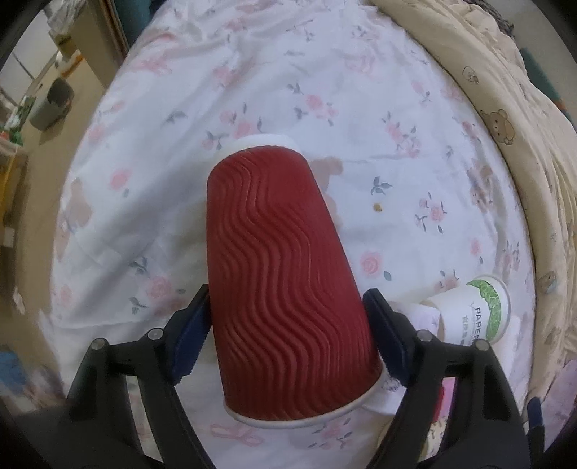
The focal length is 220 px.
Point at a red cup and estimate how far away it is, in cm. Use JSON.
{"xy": [285, 285], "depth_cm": 8.2}
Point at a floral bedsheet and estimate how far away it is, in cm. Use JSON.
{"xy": [361, 90], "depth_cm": 18.8}
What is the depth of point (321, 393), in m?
0.064
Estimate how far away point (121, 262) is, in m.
0.121
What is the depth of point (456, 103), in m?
0.225
